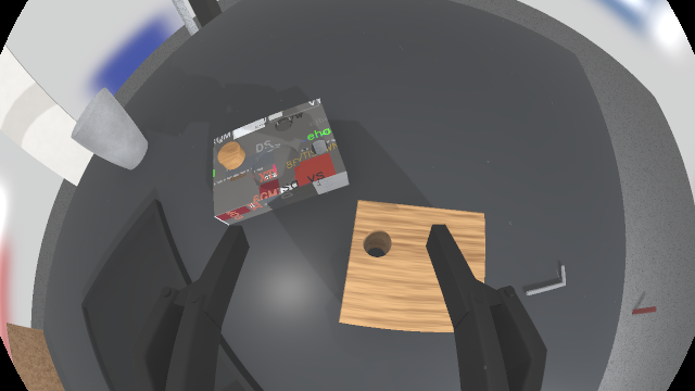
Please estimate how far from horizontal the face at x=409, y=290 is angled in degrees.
0°
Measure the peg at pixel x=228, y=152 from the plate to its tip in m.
0.01 meters
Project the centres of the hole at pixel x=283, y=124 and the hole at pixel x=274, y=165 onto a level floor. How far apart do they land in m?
0.05 meters
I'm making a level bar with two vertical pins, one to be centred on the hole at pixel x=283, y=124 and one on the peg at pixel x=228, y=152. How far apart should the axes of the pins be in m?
0.06 meters
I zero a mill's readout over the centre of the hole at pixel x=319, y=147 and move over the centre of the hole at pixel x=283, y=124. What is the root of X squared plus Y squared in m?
0.05 meters
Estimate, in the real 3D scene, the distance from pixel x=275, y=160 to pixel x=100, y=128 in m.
0.28 meters
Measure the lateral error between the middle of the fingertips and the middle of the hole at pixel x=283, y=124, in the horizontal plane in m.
0.15 meters
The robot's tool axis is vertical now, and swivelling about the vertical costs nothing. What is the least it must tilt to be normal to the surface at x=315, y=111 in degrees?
0°
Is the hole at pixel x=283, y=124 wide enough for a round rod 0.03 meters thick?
no
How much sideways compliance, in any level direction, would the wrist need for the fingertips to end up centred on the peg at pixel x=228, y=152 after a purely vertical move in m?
0.15 meters
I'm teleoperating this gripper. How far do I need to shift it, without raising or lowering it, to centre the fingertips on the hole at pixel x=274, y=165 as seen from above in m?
0.10 meters
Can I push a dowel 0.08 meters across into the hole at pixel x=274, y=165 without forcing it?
no
